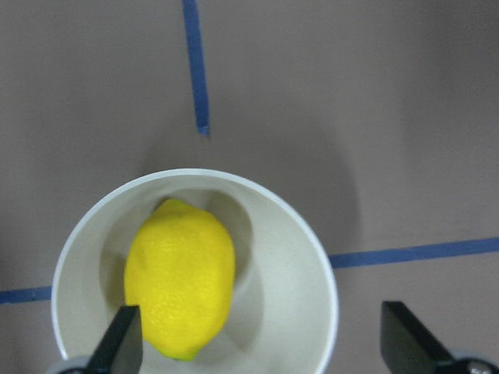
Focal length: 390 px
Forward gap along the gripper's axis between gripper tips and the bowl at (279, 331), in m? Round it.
0.08 m or so.

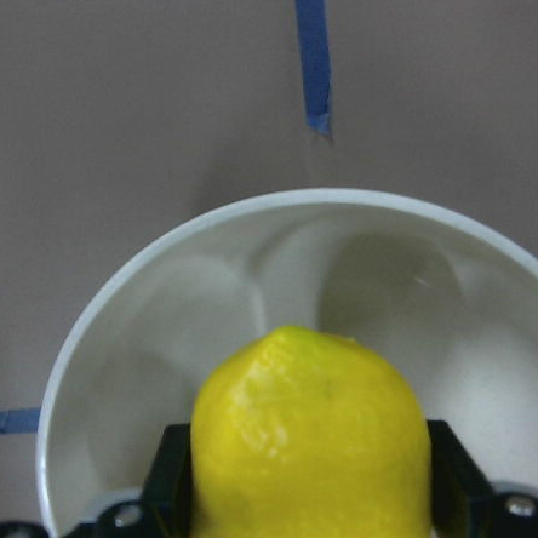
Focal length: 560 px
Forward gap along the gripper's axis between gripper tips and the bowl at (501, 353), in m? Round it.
0.03 m or so.

